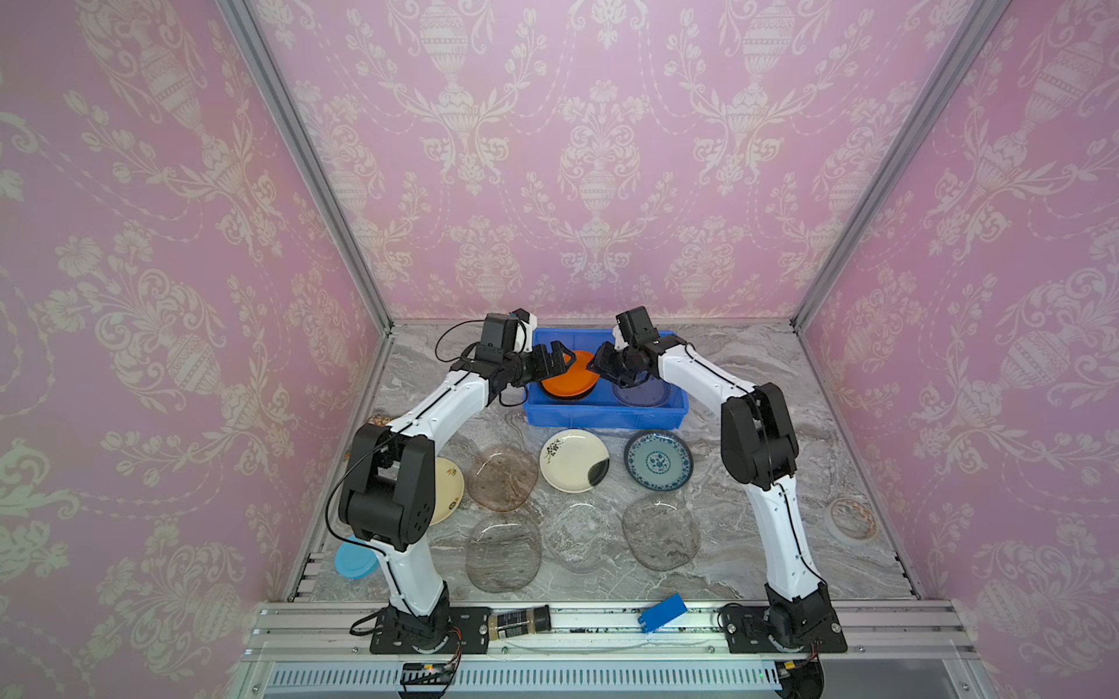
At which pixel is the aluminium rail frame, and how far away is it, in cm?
(581, 653), 73.4 cm
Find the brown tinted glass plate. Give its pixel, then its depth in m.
(502, 478), 0.943 m
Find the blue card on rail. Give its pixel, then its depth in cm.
(654, 617), 75.0 cm
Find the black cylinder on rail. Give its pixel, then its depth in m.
(537, 619), 0.737 m
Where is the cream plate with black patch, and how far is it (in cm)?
(574, 460), 96.0 cm
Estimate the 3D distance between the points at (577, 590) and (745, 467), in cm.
40.6
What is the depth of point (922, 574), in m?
0.847
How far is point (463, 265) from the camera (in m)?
1.126
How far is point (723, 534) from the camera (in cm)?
86.2
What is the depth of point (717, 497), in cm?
91.3
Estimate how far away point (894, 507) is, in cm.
91.8
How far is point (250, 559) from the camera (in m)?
0.732
